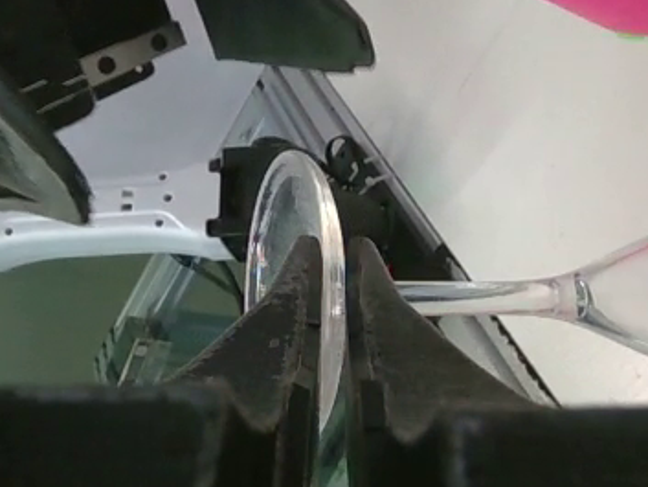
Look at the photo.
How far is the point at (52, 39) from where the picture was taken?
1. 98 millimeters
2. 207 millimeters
2
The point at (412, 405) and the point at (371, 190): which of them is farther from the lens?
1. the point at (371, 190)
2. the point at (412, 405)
1
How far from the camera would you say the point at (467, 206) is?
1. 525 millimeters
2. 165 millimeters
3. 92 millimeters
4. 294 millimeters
1
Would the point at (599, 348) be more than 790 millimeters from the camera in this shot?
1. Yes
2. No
2
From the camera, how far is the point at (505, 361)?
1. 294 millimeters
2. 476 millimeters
2
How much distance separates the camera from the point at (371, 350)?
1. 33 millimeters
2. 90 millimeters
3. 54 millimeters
2
